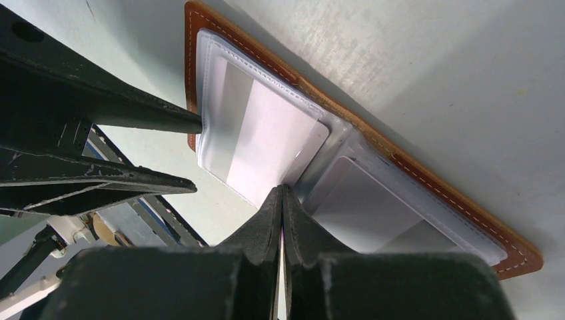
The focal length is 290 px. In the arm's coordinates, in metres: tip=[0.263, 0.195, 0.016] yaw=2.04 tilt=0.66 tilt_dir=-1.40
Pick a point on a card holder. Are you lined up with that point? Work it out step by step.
Card holder: at (516, 255)
Going straight down, the gripper lands at: (288, 185)
Error right in the image ~ 0.093 m
Error up in the image ~ 0.028 m, after correcting for the viewing angle (in raw pixels, the point is below the landing spot)
Image right, in the arm's axes = (cos(yaw), sin(yaw)) = (cos(2.04), sin(2.04)) = (-0.452, 0.892)
Image up, in the arm's axes = (-sin(yaw), cos(yaw)) = (-0.892, -0.452)
Move = error right * image right + error up * image up = 0.093 * (-0.452, 0.892) + 0.028 * (-0.892, -0.452) = (-0.067, 0.070) m
Goal = tip + move = (0.263, 0.195) + (-0.067, 0.070) = (0.196, 0.265) m
Length of the move = sqrt((-0.067)**2 + 0.070**2) = 0.097 m
Lined up (within 0.02 m)? 0.097 >= 0.02, so no
